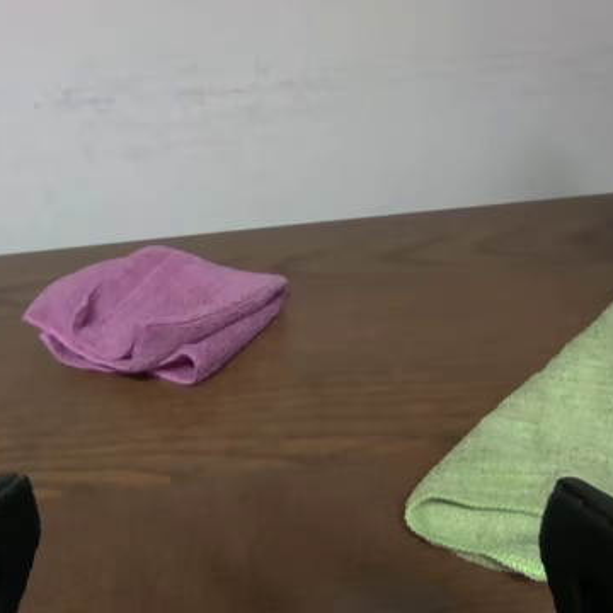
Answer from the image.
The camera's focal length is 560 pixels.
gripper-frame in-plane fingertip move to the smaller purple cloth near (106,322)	139 mm left and 129 mm down
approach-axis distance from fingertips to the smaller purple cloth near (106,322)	313 mm
